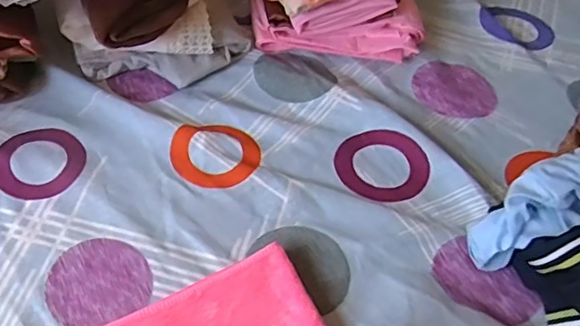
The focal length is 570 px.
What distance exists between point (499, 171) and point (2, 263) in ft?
1.704

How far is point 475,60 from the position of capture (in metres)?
0.757

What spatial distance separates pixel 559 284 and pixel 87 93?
0.495 meters

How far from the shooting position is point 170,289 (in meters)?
0.532

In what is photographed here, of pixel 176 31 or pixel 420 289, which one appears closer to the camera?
pixel 420 289

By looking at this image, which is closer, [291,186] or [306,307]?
[306,307]

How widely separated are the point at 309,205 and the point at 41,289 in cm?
27.3

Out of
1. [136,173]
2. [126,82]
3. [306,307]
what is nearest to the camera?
[306,307]

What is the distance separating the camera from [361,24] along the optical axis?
2.355 ft

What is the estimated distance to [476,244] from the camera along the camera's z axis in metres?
0.580

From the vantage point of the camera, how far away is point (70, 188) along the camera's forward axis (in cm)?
56.3

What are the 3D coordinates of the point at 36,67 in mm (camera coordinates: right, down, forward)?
(-293, -110, 622)

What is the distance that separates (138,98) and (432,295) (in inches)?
14.51

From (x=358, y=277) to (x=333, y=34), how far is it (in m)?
0.302

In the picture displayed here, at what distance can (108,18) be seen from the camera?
0.566 m

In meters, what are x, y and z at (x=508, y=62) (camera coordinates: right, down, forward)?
(0.264, -0.126, 0.757)

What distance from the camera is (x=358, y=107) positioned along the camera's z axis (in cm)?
65.9

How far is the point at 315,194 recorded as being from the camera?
1.987 ft

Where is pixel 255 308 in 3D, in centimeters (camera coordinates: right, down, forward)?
(-3.3, 13.0, 52.3)

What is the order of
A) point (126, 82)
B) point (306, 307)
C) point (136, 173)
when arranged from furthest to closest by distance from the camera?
point (126, 82), point (136, 173), point (306, 307)

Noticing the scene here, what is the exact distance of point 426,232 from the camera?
600 mm

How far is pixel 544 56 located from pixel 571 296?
1.154 ft
